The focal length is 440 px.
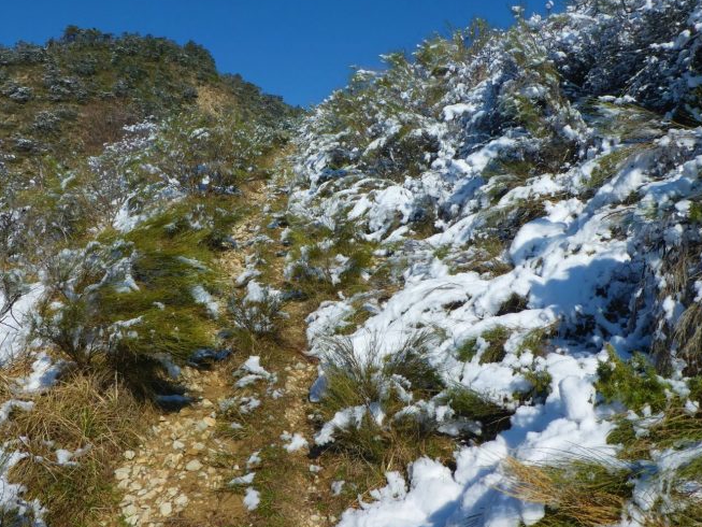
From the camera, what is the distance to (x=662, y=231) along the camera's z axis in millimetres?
2418

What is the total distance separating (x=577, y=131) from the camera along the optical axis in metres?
4.16

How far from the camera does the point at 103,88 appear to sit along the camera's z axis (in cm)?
1834

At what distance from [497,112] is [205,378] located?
4328mm

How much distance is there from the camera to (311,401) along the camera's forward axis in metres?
3.10

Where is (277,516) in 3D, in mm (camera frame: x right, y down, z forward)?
(-378, 1300, 2291)

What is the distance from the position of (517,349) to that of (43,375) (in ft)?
9.47

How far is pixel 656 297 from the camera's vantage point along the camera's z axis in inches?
92.2

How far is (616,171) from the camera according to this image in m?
3.39

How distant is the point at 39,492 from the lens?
2.15 metres

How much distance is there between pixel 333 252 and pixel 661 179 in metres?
3.08

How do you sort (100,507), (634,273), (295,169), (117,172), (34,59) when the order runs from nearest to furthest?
(100,507), (634,273), (117,172), (295,169), (34,59)

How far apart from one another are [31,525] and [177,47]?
2789cm

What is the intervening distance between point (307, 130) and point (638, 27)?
29.6 feet

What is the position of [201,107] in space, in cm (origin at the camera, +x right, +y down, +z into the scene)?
(-677, -709, 1976)

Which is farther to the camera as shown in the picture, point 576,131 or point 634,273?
point 576,131

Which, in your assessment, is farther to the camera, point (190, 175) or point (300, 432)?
point (190, 175)

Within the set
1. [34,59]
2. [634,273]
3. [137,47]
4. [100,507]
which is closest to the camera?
[100,507]

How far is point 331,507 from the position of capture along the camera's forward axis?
2.36 metres

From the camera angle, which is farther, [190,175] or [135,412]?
[190,175]

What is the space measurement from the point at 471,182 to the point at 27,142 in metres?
14.1

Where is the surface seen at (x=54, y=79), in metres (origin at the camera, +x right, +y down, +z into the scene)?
(-12.15, -7.55, 17.64)

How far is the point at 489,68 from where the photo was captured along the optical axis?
5.75 metres
